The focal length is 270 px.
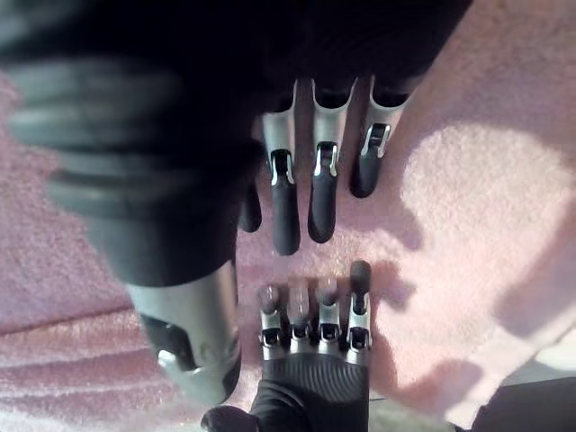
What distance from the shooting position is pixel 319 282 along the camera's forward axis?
0.18m

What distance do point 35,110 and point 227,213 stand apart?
0.111ft

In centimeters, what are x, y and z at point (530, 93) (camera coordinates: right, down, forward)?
(11.1, -5.9, 11.9)

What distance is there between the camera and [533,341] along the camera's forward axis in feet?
0.64

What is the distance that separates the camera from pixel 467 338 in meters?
0.20

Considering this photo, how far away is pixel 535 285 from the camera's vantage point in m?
0.18

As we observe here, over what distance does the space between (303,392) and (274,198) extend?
5.03 inches

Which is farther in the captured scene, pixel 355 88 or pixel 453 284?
pixel 453 284

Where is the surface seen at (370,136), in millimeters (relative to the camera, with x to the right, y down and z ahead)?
(38, -38, 116)

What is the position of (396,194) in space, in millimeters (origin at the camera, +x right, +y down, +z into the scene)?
(64, -17, 151)

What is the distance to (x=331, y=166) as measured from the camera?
12.5 centimetres

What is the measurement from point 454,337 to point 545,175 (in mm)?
122

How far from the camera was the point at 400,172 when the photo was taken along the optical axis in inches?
5.61

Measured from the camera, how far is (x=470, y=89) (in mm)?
117

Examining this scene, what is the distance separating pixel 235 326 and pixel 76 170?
0.05 metres

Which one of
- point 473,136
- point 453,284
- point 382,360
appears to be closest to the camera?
point 473,136

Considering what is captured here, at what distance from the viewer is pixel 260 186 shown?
0.13 m

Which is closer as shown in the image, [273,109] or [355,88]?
[273,109]

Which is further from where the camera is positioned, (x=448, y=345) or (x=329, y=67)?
(x=448, y=345)

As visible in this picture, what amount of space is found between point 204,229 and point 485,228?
17.0 cm

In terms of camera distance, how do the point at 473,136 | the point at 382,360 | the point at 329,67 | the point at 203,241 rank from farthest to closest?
the point at 382,360, the point at 473,136, the point at 329,67, the point at 203,241

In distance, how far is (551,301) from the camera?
17.8 centimetres

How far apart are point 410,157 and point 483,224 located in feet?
0.21
